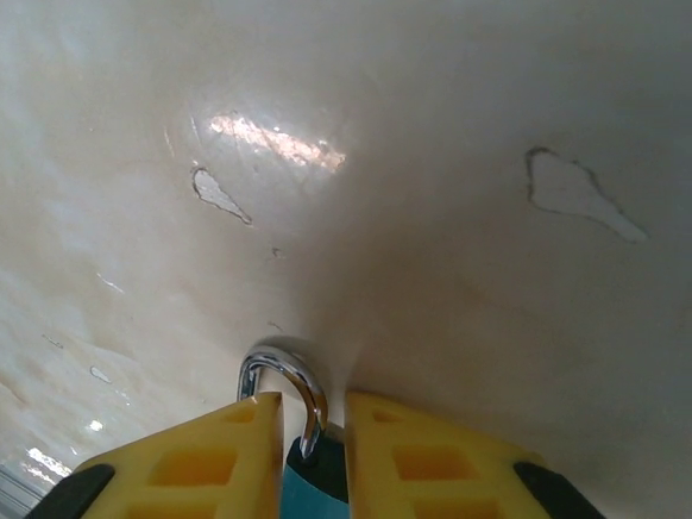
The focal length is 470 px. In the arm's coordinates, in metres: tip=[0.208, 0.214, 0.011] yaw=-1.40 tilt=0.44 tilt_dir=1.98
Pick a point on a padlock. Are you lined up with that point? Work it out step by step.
Padlock: at (312, 483)
Going straight down, the gripper lands at: (314, 415)
Offset right in the picture ≈ 0.003 m
Offset up in the picture ≈ -0.011 m
Picture right, in the arm's axes = (cos(yaw), sin(yaw)) = (cos(-1.40), sin(-1.40)) = (0.170, -0.985)
Picture up, in the arm's axes = (-sin(yaw), cos(yaw)) = (0.985, 0.170)
Move = offset right * picture right + offset up * picture up = 0.003 * (0.170, -0.985) + (-0.011) * (0.985, 0.170) = (-0.010, -0.005) m
New position = tip + move = (0.208, 0.214) + (-0.010, -0.005) = (0.198, 0.209) m
Length of the move = sqrt((-0.010)^2 + (-0.005)^2) = 0.011 m
Lined up (within 0.02 m)? 0.011 < 0.02, so yes
